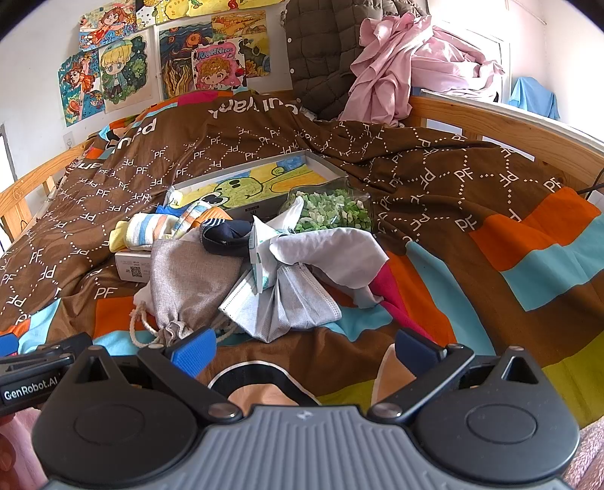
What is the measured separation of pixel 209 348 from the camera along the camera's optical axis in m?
0.115

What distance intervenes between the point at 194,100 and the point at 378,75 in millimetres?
626

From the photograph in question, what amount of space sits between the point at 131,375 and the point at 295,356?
0.576 feet

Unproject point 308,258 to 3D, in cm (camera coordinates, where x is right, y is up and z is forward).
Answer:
(0.3, 0.4, 30.1)

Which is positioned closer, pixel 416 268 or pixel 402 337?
pixel 402 337

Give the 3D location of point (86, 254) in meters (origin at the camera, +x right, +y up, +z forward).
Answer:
(-0.375, 0.012, 0.369)

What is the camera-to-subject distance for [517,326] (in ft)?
0.714

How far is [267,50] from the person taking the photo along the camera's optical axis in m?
1.053

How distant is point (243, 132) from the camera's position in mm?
737

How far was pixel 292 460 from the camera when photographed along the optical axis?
0.042 metres

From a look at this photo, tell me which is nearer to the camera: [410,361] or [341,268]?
[410,361]

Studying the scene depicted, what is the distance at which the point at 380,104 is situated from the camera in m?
0.614

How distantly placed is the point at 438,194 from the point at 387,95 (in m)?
0.367

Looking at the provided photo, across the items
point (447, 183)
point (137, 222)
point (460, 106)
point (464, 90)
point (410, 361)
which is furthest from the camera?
point (464, 90)

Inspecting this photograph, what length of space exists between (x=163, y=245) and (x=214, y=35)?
4.073 ft

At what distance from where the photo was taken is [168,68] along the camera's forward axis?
95.6 centimetres

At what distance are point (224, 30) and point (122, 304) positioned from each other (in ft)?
4.306

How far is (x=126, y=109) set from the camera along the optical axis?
99.4 cm

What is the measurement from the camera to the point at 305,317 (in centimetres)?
25.1

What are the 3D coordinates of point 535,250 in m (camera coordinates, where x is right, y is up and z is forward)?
(0.262, 0.013, 0.240)

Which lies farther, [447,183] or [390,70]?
[390,70]

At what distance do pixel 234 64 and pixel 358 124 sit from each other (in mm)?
856

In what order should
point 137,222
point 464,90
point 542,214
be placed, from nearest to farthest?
point 542,214
point 137,222
point 464,90
